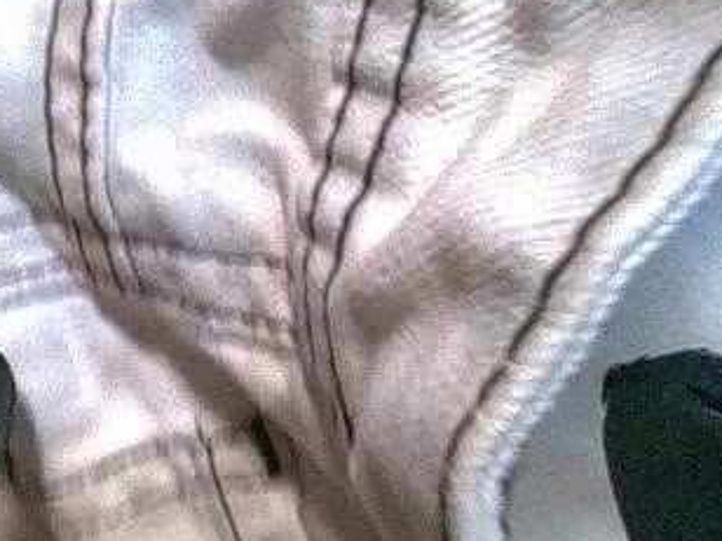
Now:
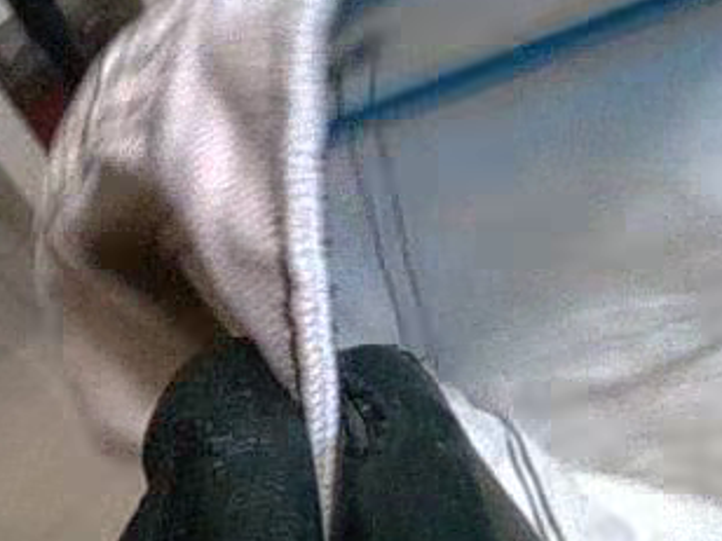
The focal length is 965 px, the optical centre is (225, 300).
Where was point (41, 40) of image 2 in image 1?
hidden
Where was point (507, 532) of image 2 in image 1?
on the gripper
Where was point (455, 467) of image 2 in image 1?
on the gripper
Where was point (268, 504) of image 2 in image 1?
on the gripper
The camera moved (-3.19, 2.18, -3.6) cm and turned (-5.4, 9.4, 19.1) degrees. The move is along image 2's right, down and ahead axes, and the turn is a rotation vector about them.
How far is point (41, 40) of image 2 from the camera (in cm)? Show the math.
Match in image 1: hidden, so can't triangulate
Depth ~ 61.0 cm
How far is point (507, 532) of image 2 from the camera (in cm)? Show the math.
Match in image 1: it moves with the camera, so can't triangulate
Depth ~ 6.6 cm
